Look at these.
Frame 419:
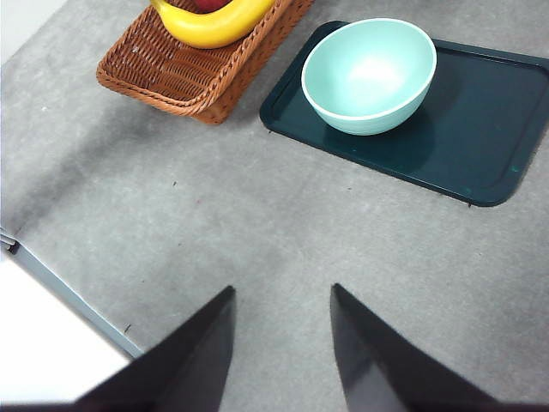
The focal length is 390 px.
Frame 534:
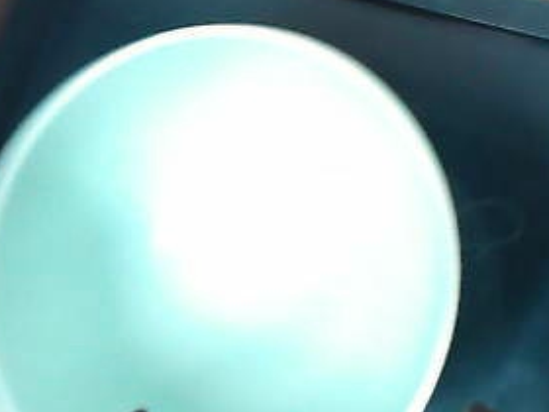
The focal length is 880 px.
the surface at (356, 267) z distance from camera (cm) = 24.0
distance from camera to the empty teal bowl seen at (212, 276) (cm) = 25.7
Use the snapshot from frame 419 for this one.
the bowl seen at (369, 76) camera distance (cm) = 40.3
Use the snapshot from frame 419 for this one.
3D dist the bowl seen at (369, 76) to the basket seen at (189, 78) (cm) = 23.4
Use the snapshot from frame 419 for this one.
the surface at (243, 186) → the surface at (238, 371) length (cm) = 18.0
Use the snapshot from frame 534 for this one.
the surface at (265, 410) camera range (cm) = 23.6
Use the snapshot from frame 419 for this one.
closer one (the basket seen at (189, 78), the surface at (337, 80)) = surface at (337, 80)
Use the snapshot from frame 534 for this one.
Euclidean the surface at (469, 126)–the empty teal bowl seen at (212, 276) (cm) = 8.5
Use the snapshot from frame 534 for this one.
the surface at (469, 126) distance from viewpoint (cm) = 24.9
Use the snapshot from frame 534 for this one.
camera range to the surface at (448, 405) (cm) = 23.9
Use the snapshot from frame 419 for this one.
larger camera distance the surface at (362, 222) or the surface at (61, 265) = surface at (61, 265)
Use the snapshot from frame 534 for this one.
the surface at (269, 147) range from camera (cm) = 24.3
